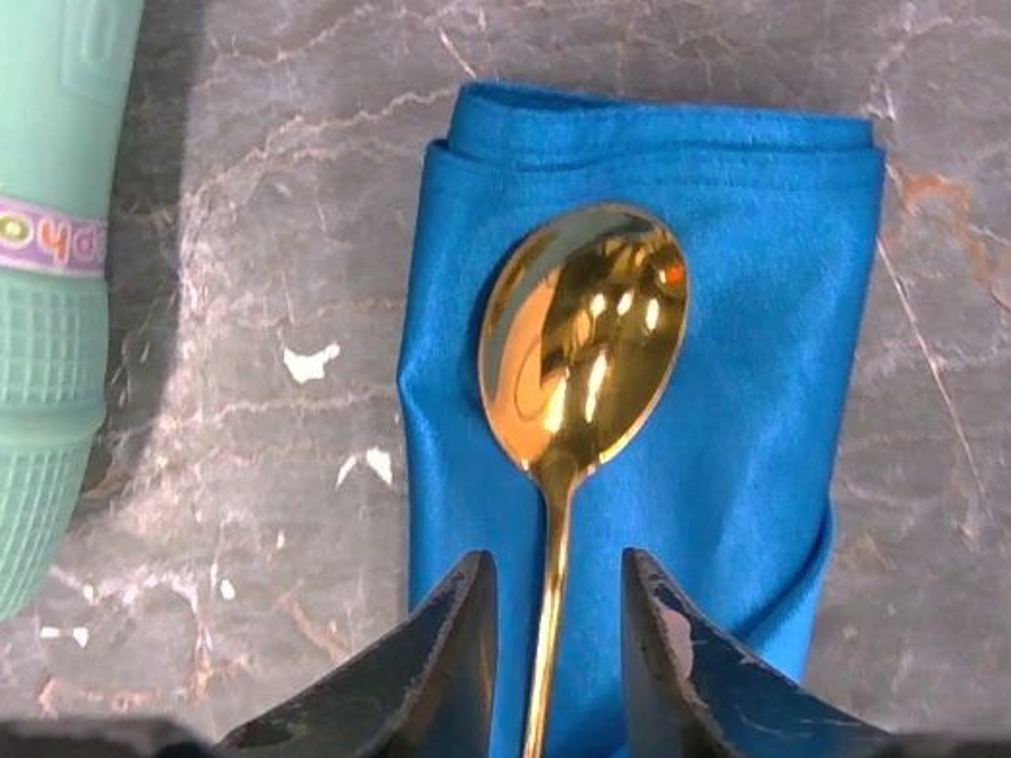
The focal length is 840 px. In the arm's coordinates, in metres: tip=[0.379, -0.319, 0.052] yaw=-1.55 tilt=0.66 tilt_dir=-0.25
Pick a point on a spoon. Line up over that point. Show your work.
Spoon: pixel (590, 294)
Spot straight below the gripper: (537, 537)
Error right in the image ≈ 0.008 m
Error up in the image ≈ 0.048 m
Image right, in the arm's axes = (cos(yaw), sin(yaw)) = (cos(-1.55), sin(-1.55)) = (0.021, -1.000)
Image up, in the arm's axes = (-sin(yaw), cos(yaw)) = (1.000, 0.021)
Move = error right × image right + error up × image up = 0.008 × (0.021, -1.000) + 0.048 × (1.000, 0.021) = (0.048, -0.007) m
Target = tip + move = (0.379, -0.319) + (0.048, -0.007) = (0.427, -0.326) m
Length of the move = √(0.048² + (-0.007)²) = 0.049 m
Lined up before the move (within 0.02 m)? 0.049 ≥ 0.02, so no
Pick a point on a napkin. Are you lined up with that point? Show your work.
Napkin: pixel (754, 178)
Spot straight below the gripper: (537, 537)
Error right in the image ≈ 0.039 m
Error up in the image ≈ 0.067 m
Image right, in the arm's axes = (cos(yaw), sin(yaw)) = (cos(-1.55), sin(-1.55)) = (0.021, -1.000)
Image up, in the arm's axes = (-sin(yaw), cos(yaw)) = (1.000, 0.021)
Move = error right × image right + error up × image up = 0.039 × (0.021, -1.000) + 0.067 × (1.000, 0.021) = (0.068, -0.038) m
Target = tip + move = (0.379, -0.319) + (0.068, -0.038) = (0.447, -0.357) m
Length of the move = √(0.068² + (-0.038)²) = 0.078 m
Lined up (within 0.02 m)? 0.078 ≥ 0.02, so no
